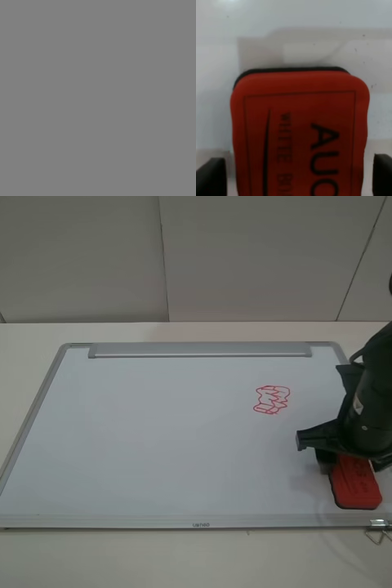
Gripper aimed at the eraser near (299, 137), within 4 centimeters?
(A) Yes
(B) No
A
